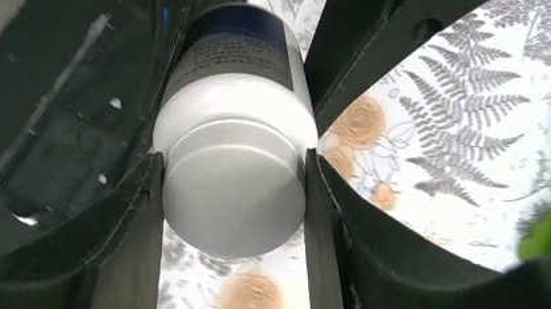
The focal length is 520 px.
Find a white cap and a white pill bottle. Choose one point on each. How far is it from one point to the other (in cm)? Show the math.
White cap: at (234, 199), depth ≈ 13.9 cm
White pill bottle: at (234, 133), depth ≈ 13.6 cm
Offset across the image ≈ 1.8 cm
Depth offset = 13.9 - 13.6 = 0.3 cm
Straight-line distance = √(offset across the image² + depth offset²) = √(1.8² + 0.3²) = 1.8 cm
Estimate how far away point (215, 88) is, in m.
0.148
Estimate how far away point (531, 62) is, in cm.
40.7
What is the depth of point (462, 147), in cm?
38.0
